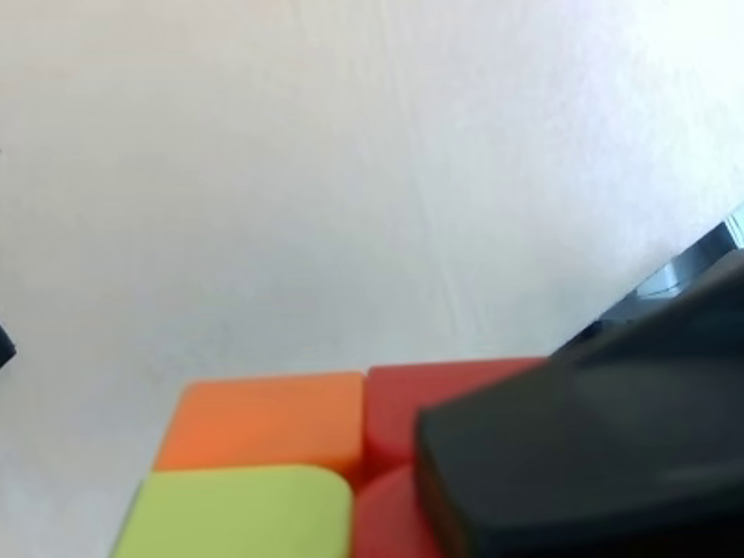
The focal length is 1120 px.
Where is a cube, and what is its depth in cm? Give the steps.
Pixel: (223, 535)
Opposite edges: (121, 539), (350, 529)
Size in pixels = sqrt((350 - 121)**2 + (539 - 529)**2) = 229 px
True size ~ 1.9 cm
Distance = focal length * true size / size in pixels = 1120 * 1.9 / 229 = 9.3 cm
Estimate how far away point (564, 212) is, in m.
0.55
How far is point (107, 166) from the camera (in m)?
0.38
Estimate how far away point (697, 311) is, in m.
0.11
